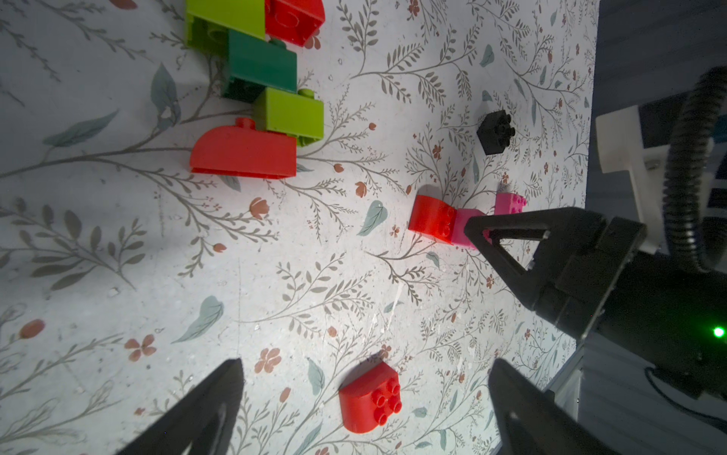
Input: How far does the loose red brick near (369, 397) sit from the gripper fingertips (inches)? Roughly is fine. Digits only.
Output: 5
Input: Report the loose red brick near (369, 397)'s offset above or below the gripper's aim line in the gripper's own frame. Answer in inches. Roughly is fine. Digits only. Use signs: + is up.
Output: -4
